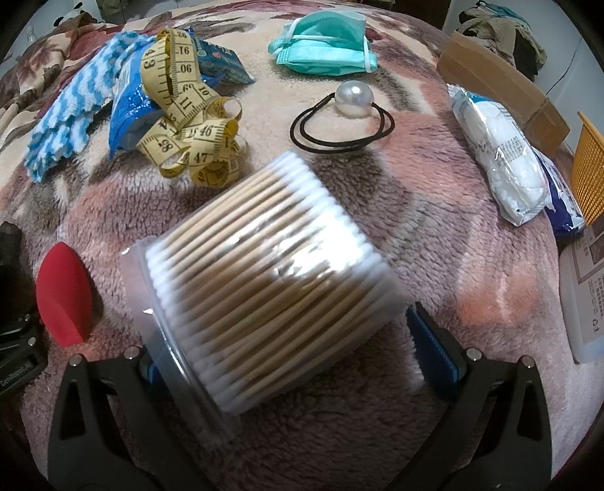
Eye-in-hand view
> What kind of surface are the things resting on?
They are resting on a soft, fuzzy blanket with a mottled pattern.
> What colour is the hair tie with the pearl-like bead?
The hair tie is black.
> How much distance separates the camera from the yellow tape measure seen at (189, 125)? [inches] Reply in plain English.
The scene depth at the yellow tape measure seen at (189, 125) is 2.8 inches.
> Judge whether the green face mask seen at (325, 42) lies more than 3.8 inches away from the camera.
Yes.
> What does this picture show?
A gripper is positioned around a clear plastic bag of cotton swabs, with various small household items lying around it.
